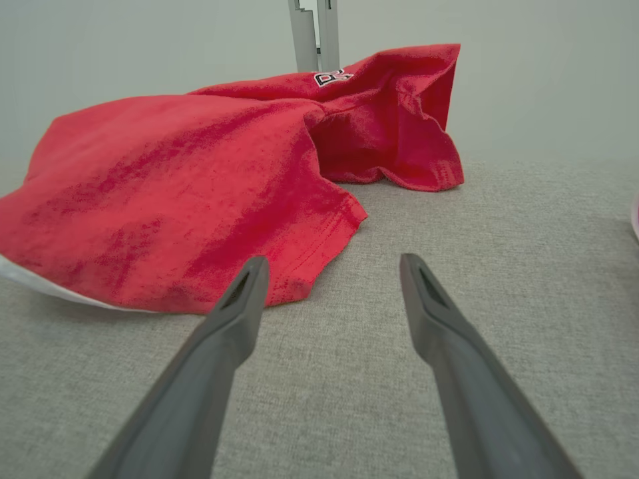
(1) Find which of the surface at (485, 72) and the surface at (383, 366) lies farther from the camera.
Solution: the surface at (485, 72)
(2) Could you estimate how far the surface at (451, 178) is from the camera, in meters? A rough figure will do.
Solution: ~0.25 meters
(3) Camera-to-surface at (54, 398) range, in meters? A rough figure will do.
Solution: ~0.15 meters
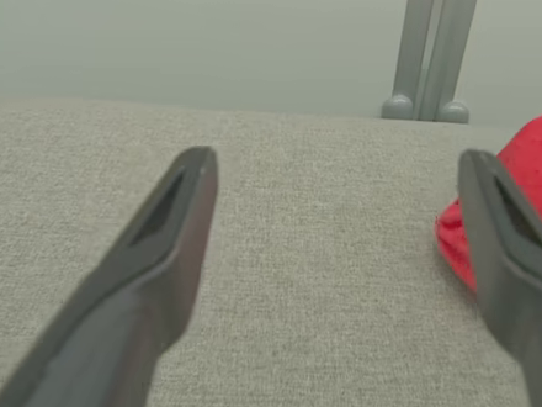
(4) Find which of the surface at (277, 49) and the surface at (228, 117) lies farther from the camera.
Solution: the surface at (277, 49)
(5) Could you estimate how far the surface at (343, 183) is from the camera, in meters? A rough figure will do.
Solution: ~0.35 meters
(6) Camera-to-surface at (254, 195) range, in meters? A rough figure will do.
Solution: ~0.33 meters
